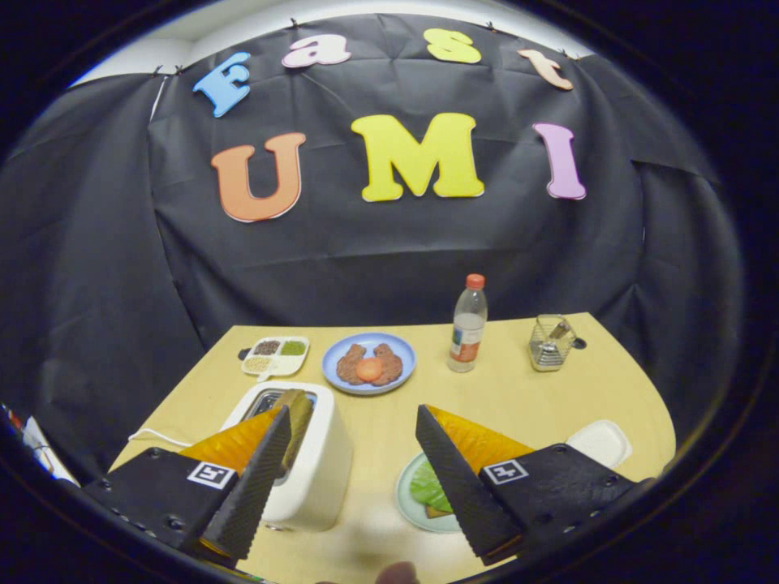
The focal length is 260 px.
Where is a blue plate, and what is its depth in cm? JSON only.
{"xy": [367, 339], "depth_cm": 64.5}
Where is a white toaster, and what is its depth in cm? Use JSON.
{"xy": [324, 447], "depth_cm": 22.3}
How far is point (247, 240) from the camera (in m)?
0.773
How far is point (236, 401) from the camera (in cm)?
48.6
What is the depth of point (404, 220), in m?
0.723
